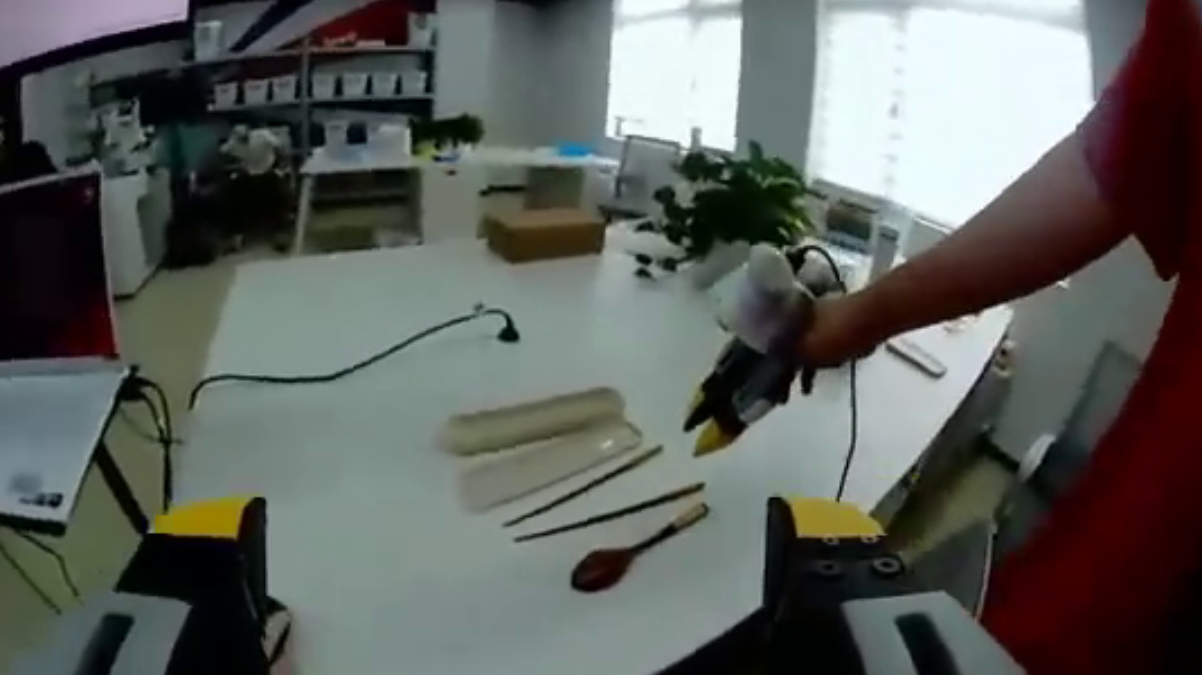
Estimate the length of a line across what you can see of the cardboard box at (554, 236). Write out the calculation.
Actual size ≈ 32.7 cm
Opposite edges: (487, 236), (604, 236)
Size in the image = 604 − 487 = 117 px
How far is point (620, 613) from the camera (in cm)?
34.9
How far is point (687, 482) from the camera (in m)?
0.513
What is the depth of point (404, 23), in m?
5.505
